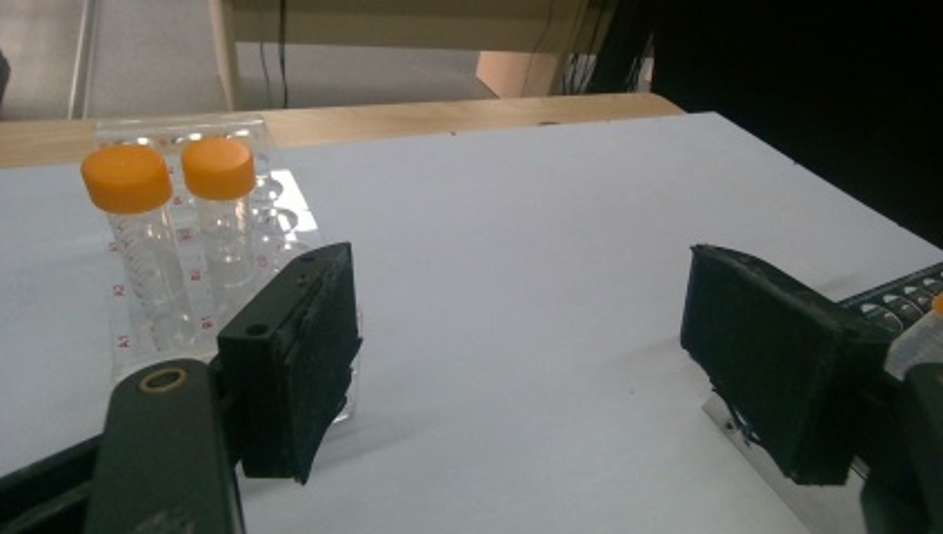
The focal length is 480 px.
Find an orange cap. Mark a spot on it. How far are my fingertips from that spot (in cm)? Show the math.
Where the fingertips would meet: pixel (511, 299), depth ≈ 11.4 cm
Orange cap: pixel (125, 176), depth ≈ 13.5 cm
Ahead = object depth − fingertip depth = 13.5 − 11.4 = 2.1 cm
Right of the fingertips ≈ -10.7 cm
Down from the fingertips ≈ -3.3 cm
Total distance = √(ahead² + right² + down²) = √(2.1² + (-10.7)² + (-3.3)²) = 11.4 cm
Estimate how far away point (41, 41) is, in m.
1.830
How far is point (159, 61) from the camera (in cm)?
187.5
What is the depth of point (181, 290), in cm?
17.2
